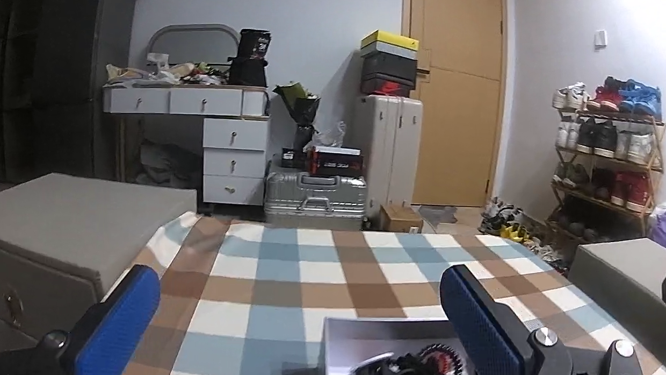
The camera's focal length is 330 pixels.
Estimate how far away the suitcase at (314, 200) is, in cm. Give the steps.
Physical size: about 47.3 cm
Opposite edges: (265, 194), (364, 207)
Size in the image = sqrt((364 - 265)^2 + (207 - 194)^2) = 100 px
Depth = focal length * physical size / size in the image = 330 * 47.3 / 100 = 156.1 cm
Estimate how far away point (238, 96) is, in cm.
164.3
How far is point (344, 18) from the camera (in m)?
2.02
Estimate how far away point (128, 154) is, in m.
1.90
